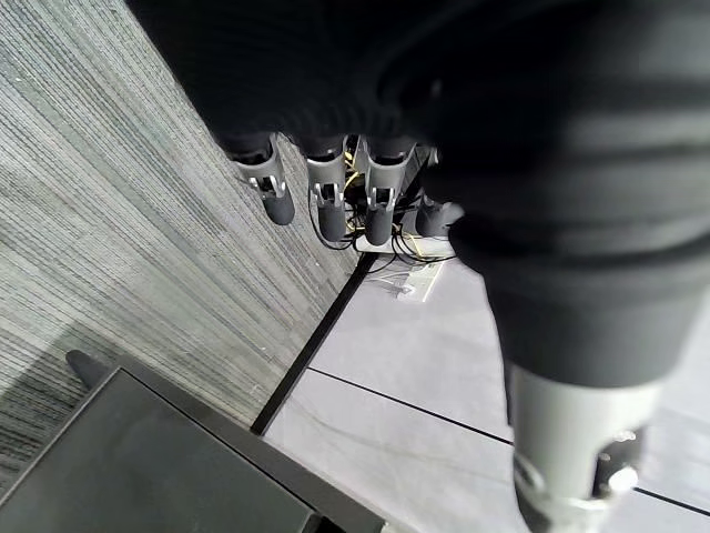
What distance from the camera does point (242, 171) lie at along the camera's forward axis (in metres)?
0.134

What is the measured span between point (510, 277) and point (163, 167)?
691mm

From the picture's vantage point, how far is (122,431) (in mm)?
355

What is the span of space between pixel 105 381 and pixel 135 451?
13.1 cm

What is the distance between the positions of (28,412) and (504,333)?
28.12 inches

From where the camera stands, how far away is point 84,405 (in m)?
0.404

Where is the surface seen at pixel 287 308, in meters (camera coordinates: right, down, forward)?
(-0.189, 0.054, 0.888)

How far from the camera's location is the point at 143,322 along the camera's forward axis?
24.53 inches

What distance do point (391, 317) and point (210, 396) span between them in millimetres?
452

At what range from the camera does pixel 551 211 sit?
4.8cm

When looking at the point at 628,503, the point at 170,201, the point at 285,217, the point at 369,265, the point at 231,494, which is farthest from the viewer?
the point at 369,265

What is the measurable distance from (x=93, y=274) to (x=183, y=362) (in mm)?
234

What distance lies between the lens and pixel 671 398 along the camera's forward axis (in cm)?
55.4

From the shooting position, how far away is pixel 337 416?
0.762m

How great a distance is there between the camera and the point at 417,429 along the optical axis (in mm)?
680

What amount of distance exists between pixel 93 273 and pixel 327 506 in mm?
537

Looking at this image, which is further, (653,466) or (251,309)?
(251,309)

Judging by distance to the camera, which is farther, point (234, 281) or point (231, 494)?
point (234, 281)

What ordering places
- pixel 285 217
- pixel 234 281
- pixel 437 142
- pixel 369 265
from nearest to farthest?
pixel 437 142, pixel 285 217, pixel 234 281, pixel 369 265

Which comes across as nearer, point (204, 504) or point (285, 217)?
point (285, 217)

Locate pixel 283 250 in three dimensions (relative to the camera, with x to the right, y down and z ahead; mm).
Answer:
(-190, -90, 842)

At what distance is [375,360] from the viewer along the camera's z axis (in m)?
0.811

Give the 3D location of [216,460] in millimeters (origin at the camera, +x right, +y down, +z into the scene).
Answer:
(-120, 144, 289)
